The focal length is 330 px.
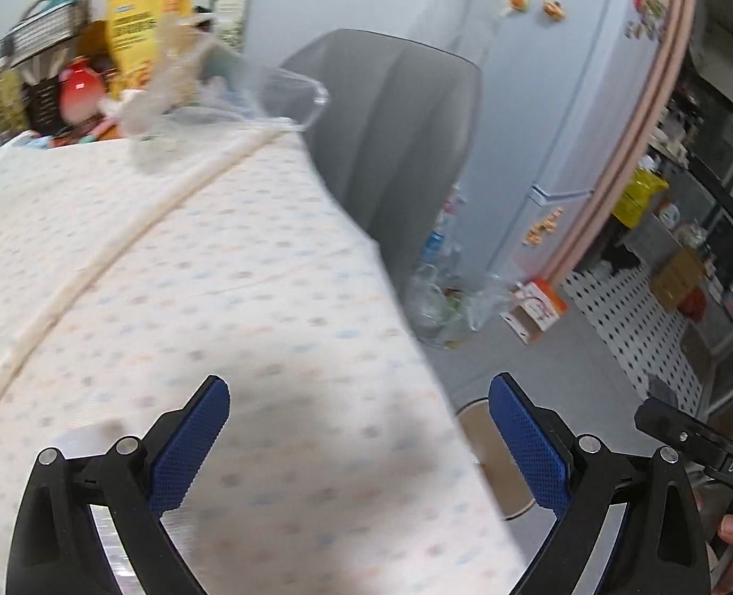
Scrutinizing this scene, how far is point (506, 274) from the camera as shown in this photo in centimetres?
111.0

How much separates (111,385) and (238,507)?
118mm

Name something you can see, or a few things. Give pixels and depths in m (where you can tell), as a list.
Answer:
- red jar (79, 90)
- clear plastic tub (294, 95)
- dotted cloth (156, 286): 0.222 m

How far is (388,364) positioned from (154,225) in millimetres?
252

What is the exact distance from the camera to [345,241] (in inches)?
11.71

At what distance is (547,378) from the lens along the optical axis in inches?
44.66

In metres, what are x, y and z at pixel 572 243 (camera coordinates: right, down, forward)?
(0.884, -0.224, 1.187)

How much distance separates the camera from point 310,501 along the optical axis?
156mm

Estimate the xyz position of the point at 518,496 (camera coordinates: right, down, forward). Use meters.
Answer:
(0.303, 0.396, 0.511)

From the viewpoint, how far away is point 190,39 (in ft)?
0.680

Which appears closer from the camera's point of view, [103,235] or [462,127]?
[103,235]

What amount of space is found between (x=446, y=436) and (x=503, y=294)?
89.8 cm

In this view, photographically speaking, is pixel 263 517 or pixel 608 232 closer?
pixel 263 517

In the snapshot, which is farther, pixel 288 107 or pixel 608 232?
pixel 608 232

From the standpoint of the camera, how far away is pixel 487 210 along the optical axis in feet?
3.406

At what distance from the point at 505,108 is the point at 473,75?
1.516 feet

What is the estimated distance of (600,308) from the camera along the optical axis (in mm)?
1479

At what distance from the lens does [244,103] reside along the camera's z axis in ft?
1.208
